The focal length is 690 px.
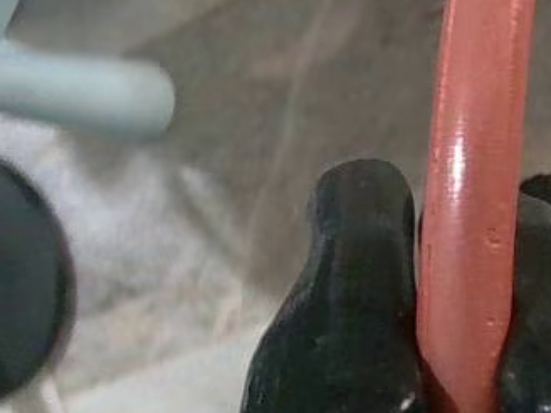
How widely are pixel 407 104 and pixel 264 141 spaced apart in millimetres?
148

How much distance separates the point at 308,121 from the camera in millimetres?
668

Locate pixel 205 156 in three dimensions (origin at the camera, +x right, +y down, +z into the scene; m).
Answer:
(-0.069, -0.051, 0.712)

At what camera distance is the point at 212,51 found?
69.3 cm

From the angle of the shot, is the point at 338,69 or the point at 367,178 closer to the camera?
the point at 367,178

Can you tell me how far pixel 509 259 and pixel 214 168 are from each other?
656mm

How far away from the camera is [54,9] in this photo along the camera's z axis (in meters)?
0.750

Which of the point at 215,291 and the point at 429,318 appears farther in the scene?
the point at 215,291

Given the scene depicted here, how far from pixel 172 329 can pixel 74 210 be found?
0.547 feet

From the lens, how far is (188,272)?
739 mm

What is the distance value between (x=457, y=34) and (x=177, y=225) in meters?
0.684

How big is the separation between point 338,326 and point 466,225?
0.049 ft

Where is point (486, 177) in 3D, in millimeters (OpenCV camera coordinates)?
(19, -3, 60)

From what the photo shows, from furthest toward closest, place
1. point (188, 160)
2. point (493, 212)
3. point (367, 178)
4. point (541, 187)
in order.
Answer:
point (188, 160) > point (541, 187) > point (367, 178) > point (493, 212)

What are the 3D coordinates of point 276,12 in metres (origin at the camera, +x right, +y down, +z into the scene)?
(0.001, -0.189, 0.664)

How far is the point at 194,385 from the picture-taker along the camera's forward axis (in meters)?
0.759

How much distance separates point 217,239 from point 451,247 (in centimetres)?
66.4

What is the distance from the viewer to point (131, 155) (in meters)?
0.743

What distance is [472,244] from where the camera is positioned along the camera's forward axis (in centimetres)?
6.0

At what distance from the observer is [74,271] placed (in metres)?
0.790

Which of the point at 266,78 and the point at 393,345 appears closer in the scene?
the point at 393,345

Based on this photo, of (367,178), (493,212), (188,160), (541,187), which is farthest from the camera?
(188,160)

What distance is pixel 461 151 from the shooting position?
6.0 centimetres
